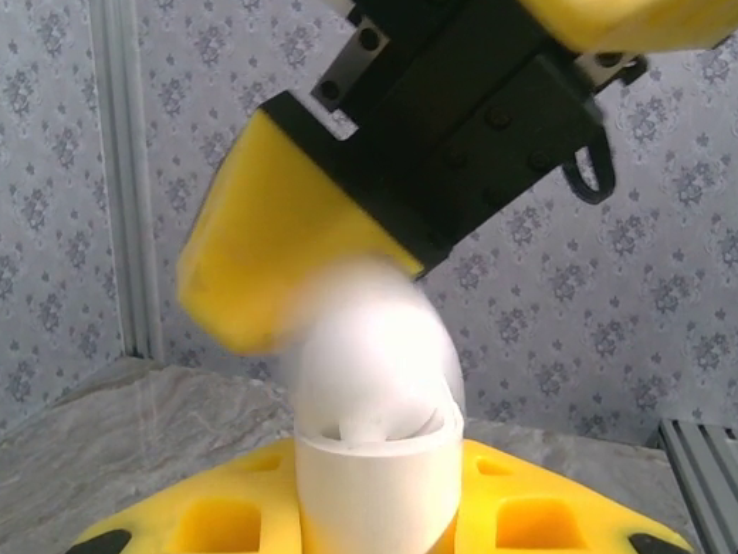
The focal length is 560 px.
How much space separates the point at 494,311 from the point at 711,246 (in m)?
0.255

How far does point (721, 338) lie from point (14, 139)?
834 millimetres

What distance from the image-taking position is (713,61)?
56.5 cm

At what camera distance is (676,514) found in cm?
53.4

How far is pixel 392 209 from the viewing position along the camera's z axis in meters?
0.153

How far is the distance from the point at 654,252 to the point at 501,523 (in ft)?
2.138

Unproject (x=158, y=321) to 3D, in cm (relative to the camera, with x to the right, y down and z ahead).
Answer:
(-31.9, 6.7, 84.2)

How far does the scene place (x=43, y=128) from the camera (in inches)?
25.19

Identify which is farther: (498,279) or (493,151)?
(498,279)

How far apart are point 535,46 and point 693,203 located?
0.582 metres

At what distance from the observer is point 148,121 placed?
74.8 centimetres

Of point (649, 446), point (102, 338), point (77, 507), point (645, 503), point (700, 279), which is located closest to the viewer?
point (77, 507)

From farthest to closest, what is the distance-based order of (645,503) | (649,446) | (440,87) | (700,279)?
(649,446)
(700,279)
(645,503)
(440,87)

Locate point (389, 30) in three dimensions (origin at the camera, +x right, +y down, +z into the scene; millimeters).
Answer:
(5, -60, 134)

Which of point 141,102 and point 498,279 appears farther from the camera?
point 141,102

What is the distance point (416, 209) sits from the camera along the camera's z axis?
16.0 cm

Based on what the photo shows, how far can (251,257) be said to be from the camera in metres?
0.112

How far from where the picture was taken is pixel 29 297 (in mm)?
650

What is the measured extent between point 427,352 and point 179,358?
84.8 cm

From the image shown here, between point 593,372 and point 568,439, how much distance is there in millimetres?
101

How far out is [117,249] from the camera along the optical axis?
785mm

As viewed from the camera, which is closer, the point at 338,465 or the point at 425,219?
the point at 338,465

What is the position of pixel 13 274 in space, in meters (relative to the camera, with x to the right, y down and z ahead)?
(-0.403, -0.002, 0.625)
